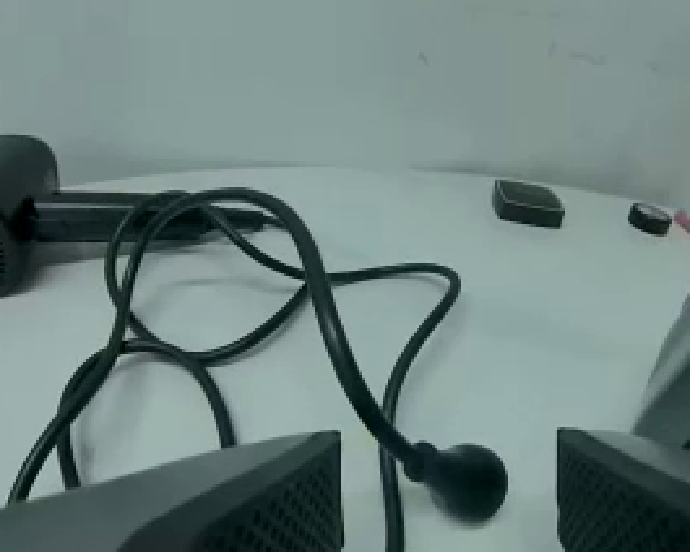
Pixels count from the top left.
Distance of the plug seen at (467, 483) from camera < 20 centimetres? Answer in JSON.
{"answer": true}

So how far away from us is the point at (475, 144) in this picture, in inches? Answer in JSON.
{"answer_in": 16.0}

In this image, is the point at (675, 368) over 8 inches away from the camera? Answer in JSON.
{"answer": false}

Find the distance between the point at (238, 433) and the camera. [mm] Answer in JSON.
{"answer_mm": 166}

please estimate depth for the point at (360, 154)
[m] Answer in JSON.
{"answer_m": 0.403}

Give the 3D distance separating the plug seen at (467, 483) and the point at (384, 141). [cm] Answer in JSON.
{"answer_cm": 34.7}

